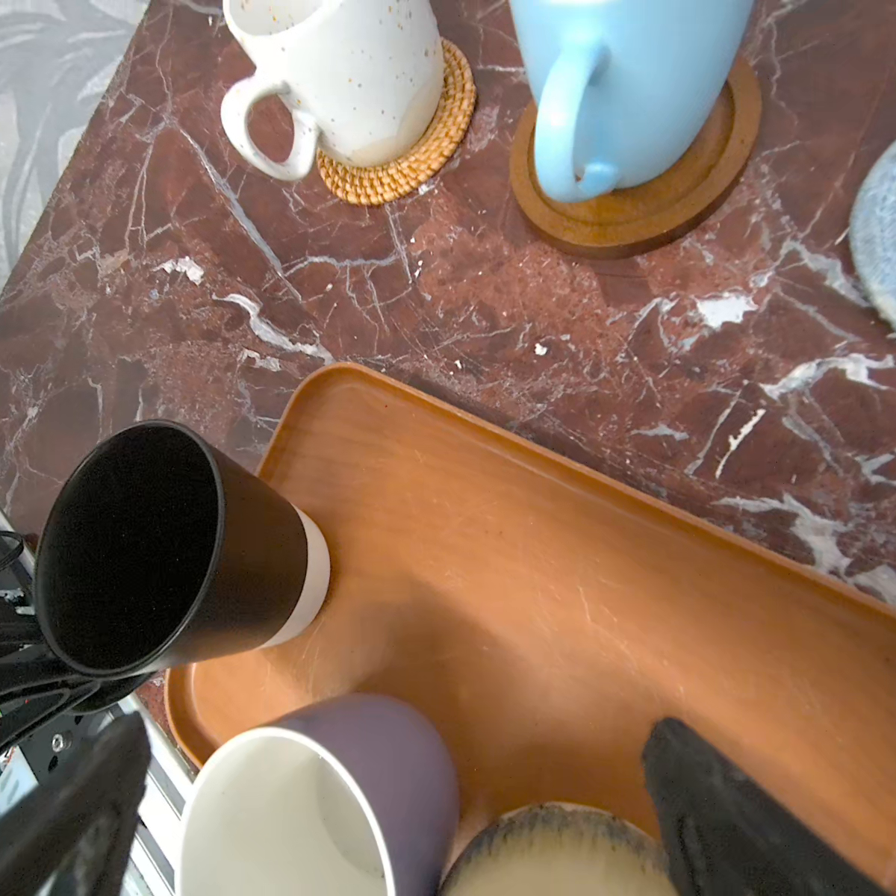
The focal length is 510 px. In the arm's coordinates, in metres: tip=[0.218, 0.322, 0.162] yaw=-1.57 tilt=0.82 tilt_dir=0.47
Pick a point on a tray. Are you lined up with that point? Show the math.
Tray: pixel (549, 608)
Spot straight below the gripper: (531, 649)
Error right in the picture: about 0.010 m
Error up in the picture: about 0.017 m
Picture right, in the arm's axes = (cos(yaw), sin(yaw)) = (cos(-1.57), sin(-1.57)) = (0.001, -1.000)
Picture up, in the arm's axes = (-sin(yaw), cos(yaw)) = (1.000, 0.001)
Move = error right * picture right + error up * picture up = 0.010 * (0.001, -1.000) + 0.017 * (1.000, 0.001) = (0.017, -0.010) m
Target = tip + move = (0.218, 0.322) + (0.017, -0.010) = (0.235, 0.312) m
Distance to move = sqrt(0.017^2 + (-0.010)^2) = 0.01972 m
Lined up (within 0.02 m)? 0.01972 < 0.02, so yes
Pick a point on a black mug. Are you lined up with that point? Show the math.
Black mug: pixel (225, 561)
Spot straight below the gripper: (531, 649)
Error right in the picture: about -0.082 m
Error up in the picture: about 0.034 m
Picture right, in the arm's axes = (cos(yaw), sin(yaw)) = (cos(-1.57), sin(-1.57)) = (0.001, -1.000)
Picture up, in the arm's axes = (-sin(yaw), cos(yaw)) = (1.000, 0.001)
Move = error right * picture right + error up * picture up = -0.082 * (0.001, -1.000) + 0.034 * (1.000, 0.001) = (0.034, 0.082) m
Target = tip + move = (0.218, 0.322) + (0.034, 0.082) = (0.252, 0.404) m
Distance to move = sqrt(0.034^2 + 0.082^2) = 0.089 m
Lined up (within 0.02 m)? 0.089 >= 0.02, so no
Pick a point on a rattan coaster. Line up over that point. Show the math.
Rattan coaster: pixel (375, 184)
Spot straight below the gripper: (531, 649)
Error right in the picture: about -0.073 m
Error up in the picture: about 0.249 m
Picture right, in the arm's axes = (cos(yaw), sin(yaw)) = (cos(-1.57), sin(-1.57)) = (0.001, -1.000)
Picture up, in the arm's axes = (-sin(yaw), cos(yaw)) = (1.000, 0.001)
Move = error right * picture right + error up * picture up = -0.073 * (0.001, -1.000) + 0.249 * (1.000, 0.001) = (0.249, 0.073) m
Target = tip + move = (0.218, 0.322) + (0.249, 0.073) = (0.467, 0.395) m
Distance to move = sqrt(0.249^2 + 0.073^2) = 0.259 m
Lined up already (within 0.02 m)? 0.259 >= 0.02, so no
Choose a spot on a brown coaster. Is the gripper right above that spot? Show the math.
Brown coaster: pixel (634, 219)
Spot straight below the gripper: (531, 649)
Error right in the picture: about 0.063 m
Error up in the picture: about 0.180 m
Picture right, in the arm's axes = (cos(yaw), sin(yaw)) = (cos(-1.57), sin(-1.57)) = (0.001, -1.000)
Picture up, in the arm's axes = (-sin(yaw), cos(yaw)) = (1.000, 0.001)
Move = error right * picture right + error up * picture up = 0.063 * (0.001, -1.000) + 0.180 * (1.000, 0.001) = (0.180, -0.063) m
Target = tip + move = (0.218, 0.322) + (0.180, -0.063) = (0.398, 0.259) m
Distance to move = sqrt(0.180^2 + (-0.063)^2) = 0.191 m
Lined up (within 0.02 m)? 0.191 >= 0.02, so no
